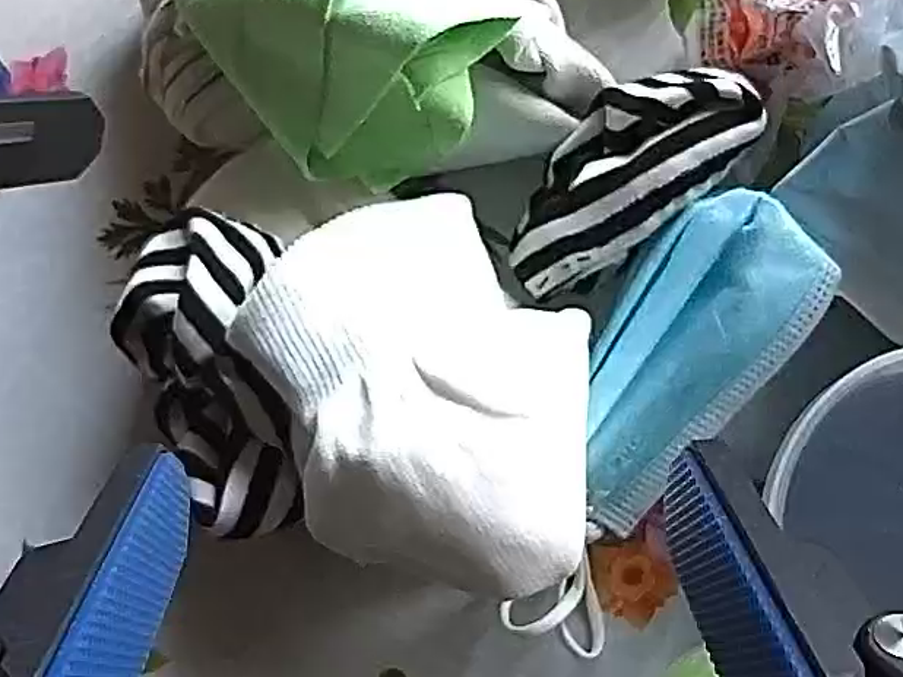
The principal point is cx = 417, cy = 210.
From the gripper camera's point of view, where exactly is the blue face mask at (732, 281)? Please answer with x, y, z in mm using the axes x right, y down, z forward.
(66, 12, 181)
